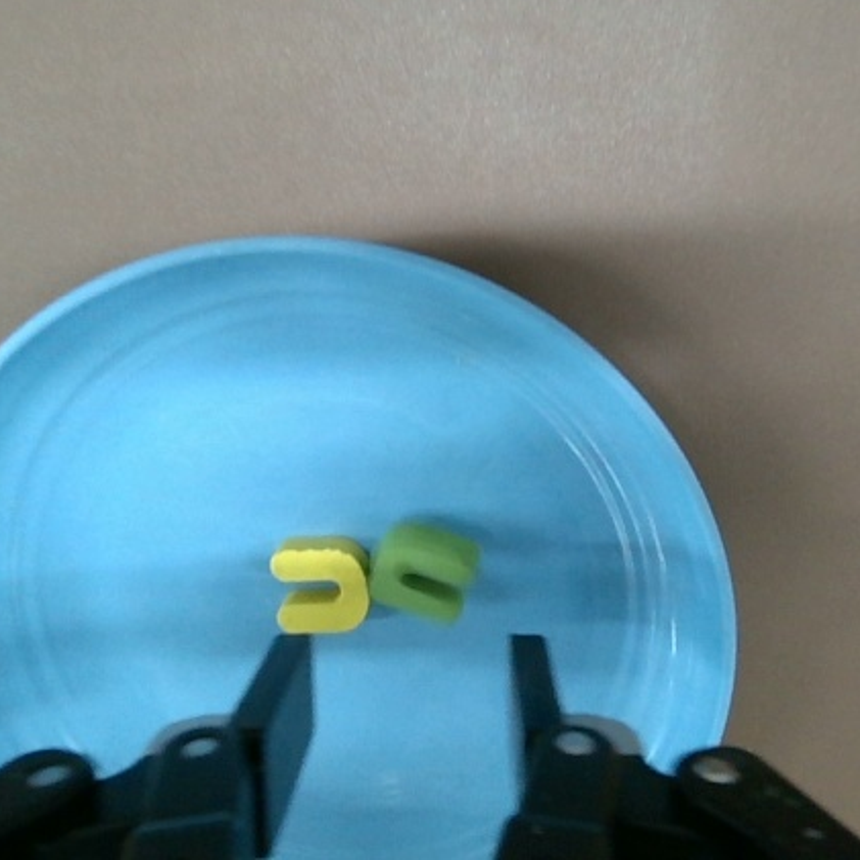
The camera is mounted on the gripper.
(1) Distance and direction, both horizontal and vertical, from the gripper's aim to the blue plate seen at column 217, row 401? A rough figure will do.
Solution: To line the gripper up with the blue plate seen at column 217, row 401, it should move 48 millimeters to the left and 54 millimeters up.
(2) How far must you still advance to be level with the blue plate seen at column 217, row 401? A rough figure will do.
Solution: Along where the gripper points, the separation between its tips and the blue plate seen at column 217, row 401 is 32 millimeters.
